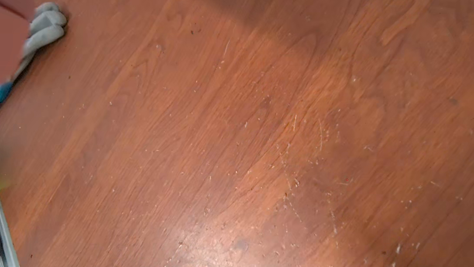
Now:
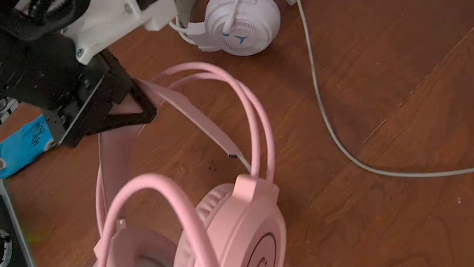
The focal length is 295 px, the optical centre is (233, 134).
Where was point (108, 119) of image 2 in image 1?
moved
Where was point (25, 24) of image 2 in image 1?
moved
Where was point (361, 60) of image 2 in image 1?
out of view
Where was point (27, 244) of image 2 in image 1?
out of view
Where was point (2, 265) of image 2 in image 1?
out of view
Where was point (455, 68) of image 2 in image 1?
out of view
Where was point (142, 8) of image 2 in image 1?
moved
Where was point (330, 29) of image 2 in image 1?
out of view
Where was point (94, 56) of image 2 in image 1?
moved
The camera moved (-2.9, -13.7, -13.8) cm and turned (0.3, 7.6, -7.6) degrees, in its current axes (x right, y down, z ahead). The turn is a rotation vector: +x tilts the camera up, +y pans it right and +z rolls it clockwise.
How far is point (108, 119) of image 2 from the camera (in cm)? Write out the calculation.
Same point in image 1: it moved, so can't triangulate
Estimated depth ≈ 27.3 cm
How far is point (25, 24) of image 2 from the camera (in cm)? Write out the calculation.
Same point in image 1: it moved, so can't triangulate
Estimated depth ≈ 18.5 cm
